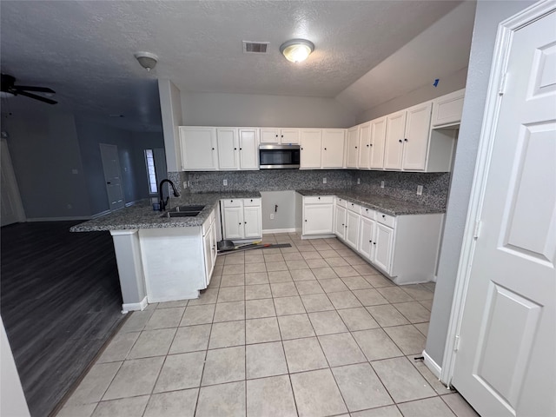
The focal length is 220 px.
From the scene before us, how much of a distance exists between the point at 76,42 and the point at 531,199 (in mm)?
3766

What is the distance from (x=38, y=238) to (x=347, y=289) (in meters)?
5.78

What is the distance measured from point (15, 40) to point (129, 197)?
20.1 feet

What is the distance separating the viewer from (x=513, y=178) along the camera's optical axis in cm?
103

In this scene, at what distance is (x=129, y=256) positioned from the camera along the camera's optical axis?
81.9 inches

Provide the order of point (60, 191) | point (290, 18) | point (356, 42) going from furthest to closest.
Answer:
point (60, 191)
point (356, 42)
point (290, 18)

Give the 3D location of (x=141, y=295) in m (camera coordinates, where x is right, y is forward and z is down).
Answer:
(-1.38, 2.22, 0.88)

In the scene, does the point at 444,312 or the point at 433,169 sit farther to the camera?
the point at 433,169

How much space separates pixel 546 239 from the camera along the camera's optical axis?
928 millimetres

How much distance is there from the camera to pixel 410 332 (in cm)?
188

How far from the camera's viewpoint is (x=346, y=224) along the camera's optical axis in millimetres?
3611

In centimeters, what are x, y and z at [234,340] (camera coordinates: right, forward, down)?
(-35, 181, 109)

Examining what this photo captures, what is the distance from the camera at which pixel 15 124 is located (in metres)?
5.15

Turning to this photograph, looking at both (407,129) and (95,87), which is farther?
(95,87)

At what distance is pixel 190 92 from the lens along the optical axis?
12.6 feet

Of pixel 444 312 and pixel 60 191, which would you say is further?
pixel 60 191

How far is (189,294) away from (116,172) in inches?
254

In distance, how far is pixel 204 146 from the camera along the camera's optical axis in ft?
12.3

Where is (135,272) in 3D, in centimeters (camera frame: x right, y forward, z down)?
(-137, 213, 62)

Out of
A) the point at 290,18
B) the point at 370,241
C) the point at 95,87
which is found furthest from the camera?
the point at 95,87

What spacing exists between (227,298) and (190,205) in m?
1.27

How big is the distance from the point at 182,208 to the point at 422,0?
3.02 m

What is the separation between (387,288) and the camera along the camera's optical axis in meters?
2.53
